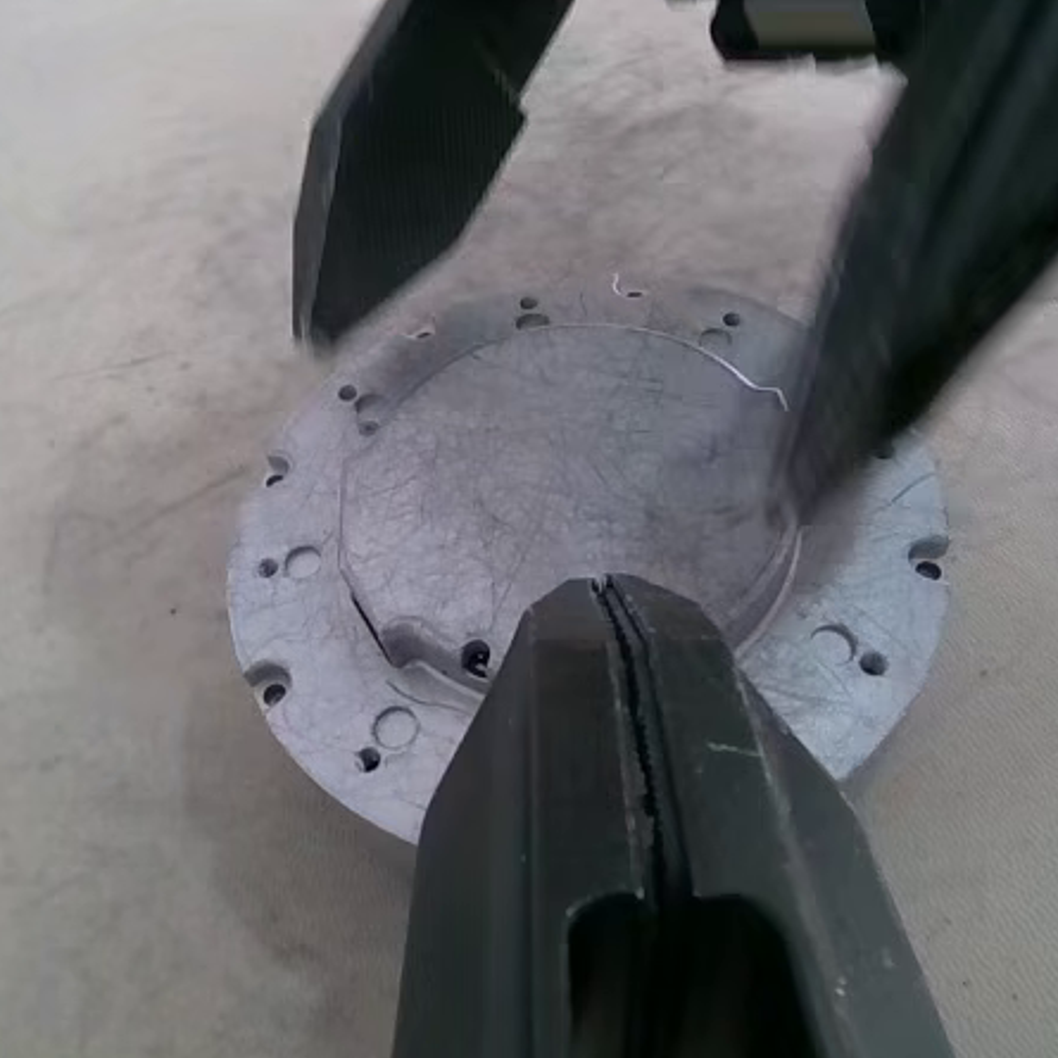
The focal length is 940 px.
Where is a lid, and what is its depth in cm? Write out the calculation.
Location: (583, 550)
Edges: (229, 601), (944, 497)
Apparent span = √((944 − 229)² + (601 − 497)²) = 723 px
Real span ≈ 9.5 cm
Distance = focal length × real span / apparent span = 940 × 9.5 / 723 = 12.4 cm
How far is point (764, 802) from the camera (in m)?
0.06
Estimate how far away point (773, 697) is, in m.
0.10
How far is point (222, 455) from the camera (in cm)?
15.4
